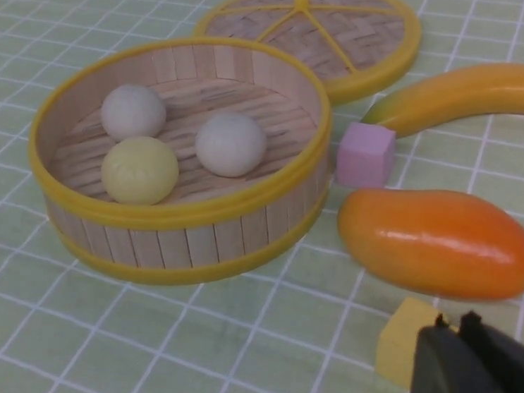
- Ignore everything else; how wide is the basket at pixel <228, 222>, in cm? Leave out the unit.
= 19.8
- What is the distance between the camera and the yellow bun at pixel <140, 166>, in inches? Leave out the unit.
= 17.2
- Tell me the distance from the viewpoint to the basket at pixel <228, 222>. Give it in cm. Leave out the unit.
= 39.9
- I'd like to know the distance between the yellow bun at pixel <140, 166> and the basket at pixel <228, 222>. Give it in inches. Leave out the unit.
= 3.1
